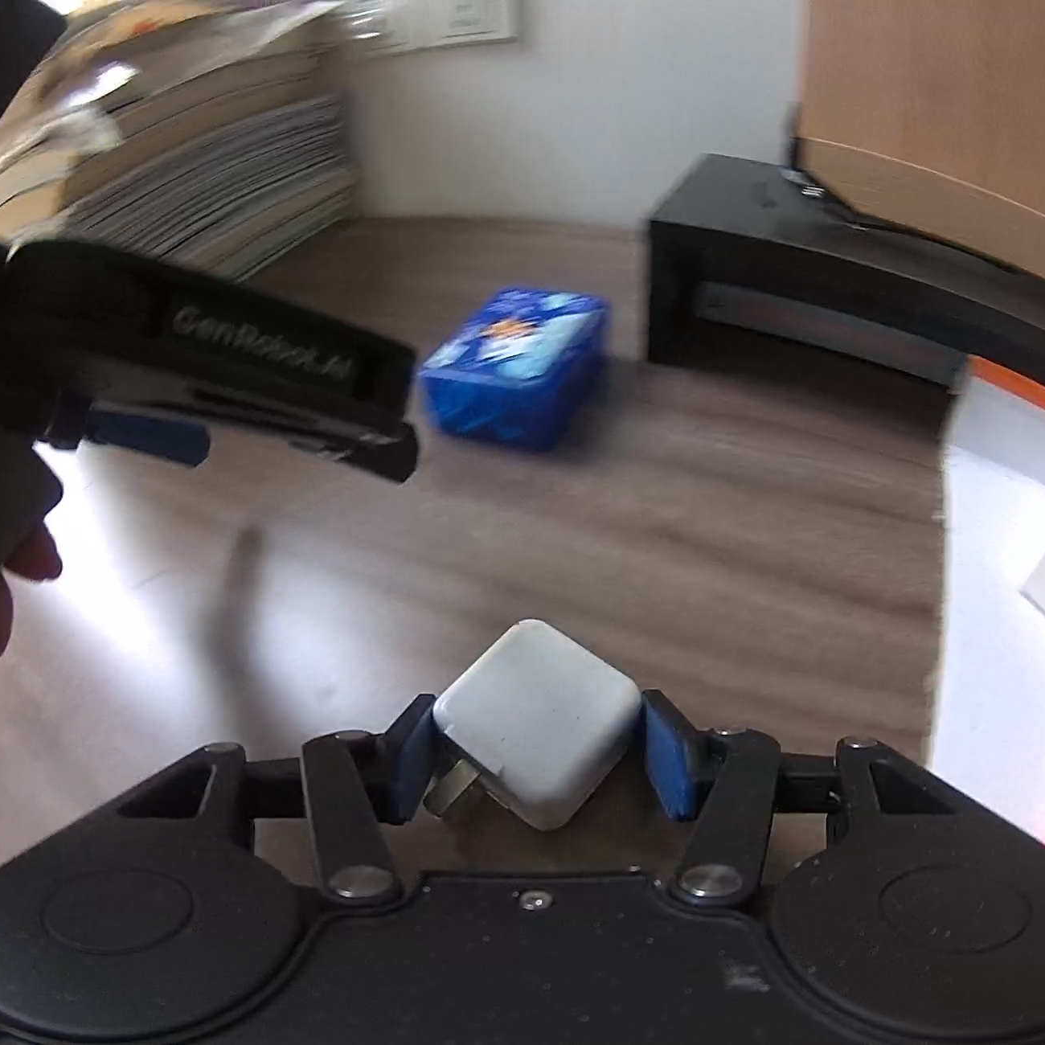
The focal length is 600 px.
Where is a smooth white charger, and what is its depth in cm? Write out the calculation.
Position in the image: (542, 716)
Endpoints: (474, 664), (606, 774)
Size in the image = sqrt((606 - 474)^2 + (774 - 664)^2) = 172 px
Physical size ≈ 3.8 cm
Depth = focal length * physical size / size in the image = 600 * 3.8 / 172 = 13.3 cm
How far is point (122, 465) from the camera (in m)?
0.266
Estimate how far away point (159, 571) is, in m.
0.215
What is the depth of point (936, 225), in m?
0.210
